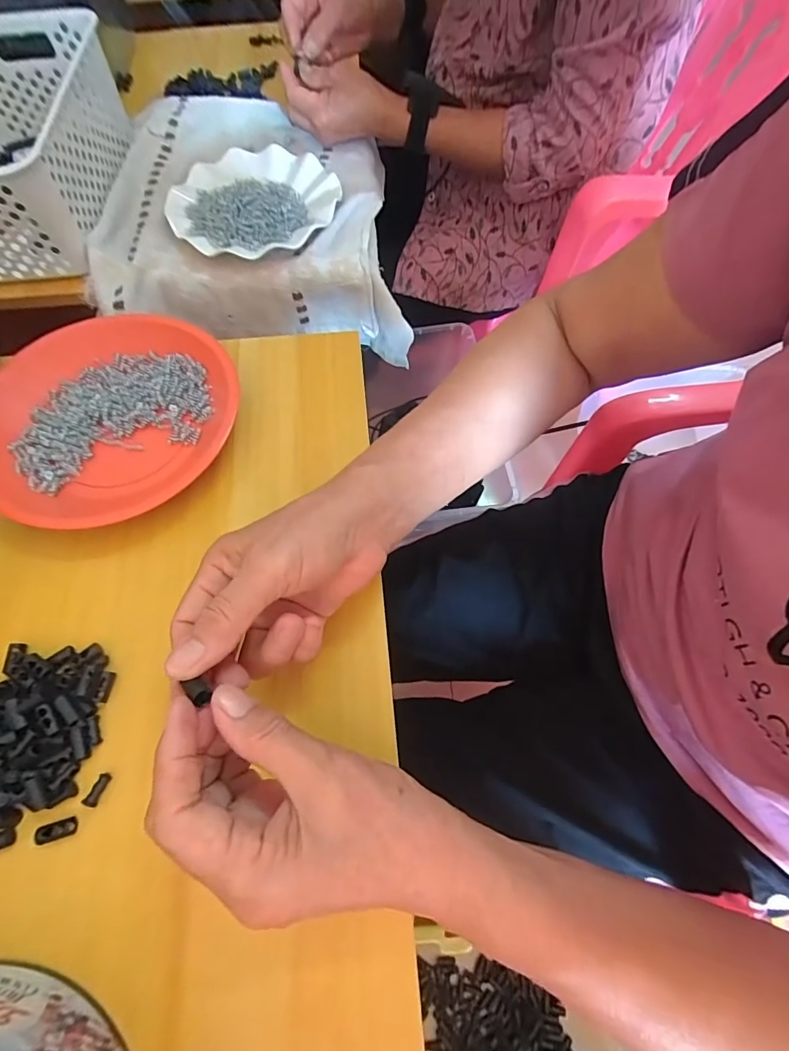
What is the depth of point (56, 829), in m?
0.249
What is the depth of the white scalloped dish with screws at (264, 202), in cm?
52.1
